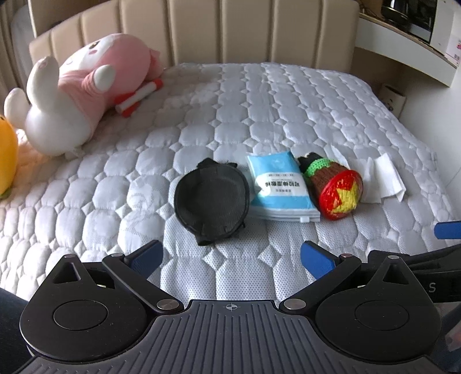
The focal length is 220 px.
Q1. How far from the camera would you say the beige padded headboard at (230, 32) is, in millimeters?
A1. 620 mm

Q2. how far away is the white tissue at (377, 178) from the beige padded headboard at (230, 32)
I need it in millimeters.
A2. 674 mm

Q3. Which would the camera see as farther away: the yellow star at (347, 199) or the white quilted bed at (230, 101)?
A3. The white quilted bed

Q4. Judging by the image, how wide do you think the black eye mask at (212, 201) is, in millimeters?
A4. 109 mm

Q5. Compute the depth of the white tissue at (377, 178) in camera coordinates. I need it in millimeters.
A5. 334 mm

